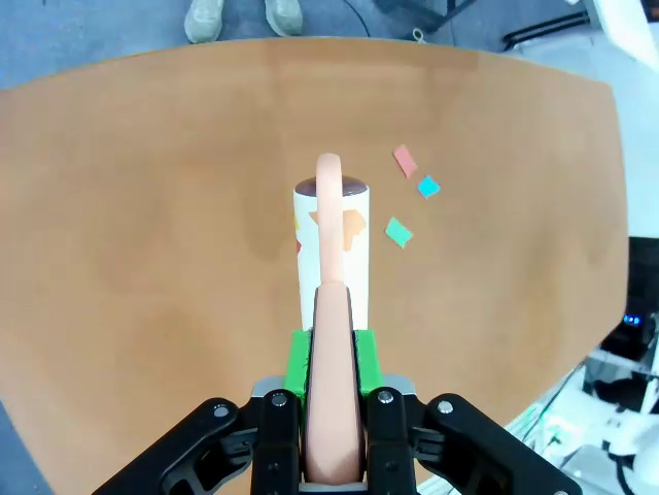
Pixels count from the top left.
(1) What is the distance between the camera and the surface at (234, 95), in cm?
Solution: 31 cm.
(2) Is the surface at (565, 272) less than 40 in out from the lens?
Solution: Yes.
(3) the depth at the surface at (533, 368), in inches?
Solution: 22 in.
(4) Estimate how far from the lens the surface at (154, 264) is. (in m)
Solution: 0.30 m.
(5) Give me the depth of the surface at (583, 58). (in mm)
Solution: 1115 mm.
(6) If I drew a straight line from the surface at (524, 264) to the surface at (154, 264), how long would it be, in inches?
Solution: 19 in.
